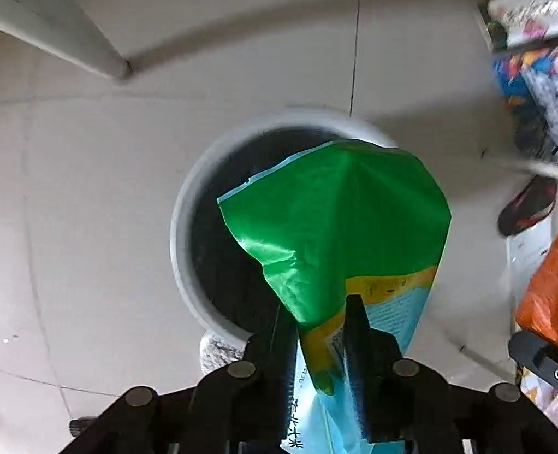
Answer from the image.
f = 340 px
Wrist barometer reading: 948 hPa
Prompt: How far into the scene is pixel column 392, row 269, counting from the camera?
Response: About 12.0 cm.

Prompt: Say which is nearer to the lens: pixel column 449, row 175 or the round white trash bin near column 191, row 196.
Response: The round white trash bin near column 191, row 196.

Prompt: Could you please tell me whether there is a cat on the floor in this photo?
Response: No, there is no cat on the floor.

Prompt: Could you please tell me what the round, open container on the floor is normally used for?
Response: Holding trash.

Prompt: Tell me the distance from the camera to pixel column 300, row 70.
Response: About 54.0 cm.

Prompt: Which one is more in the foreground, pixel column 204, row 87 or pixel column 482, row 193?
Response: Pixel column 204, row 87.

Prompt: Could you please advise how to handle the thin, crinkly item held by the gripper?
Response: Grip it gently but securely.

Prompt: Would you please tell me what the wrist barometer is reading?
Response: The wrist barometer is reading 948 hPa.

